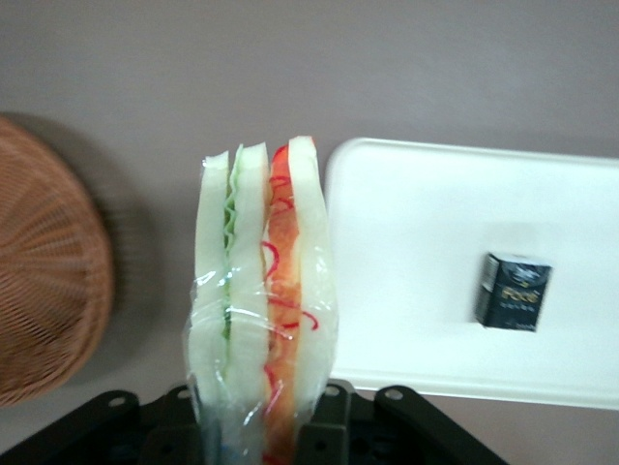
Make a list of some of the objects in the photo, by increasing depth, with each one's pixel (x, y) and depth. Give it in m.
small black box: [513, 287]; 0.365 m
white tray: [413, 225]; 0.378 m
brown wicker basket: [56, 272]; 0.381 m

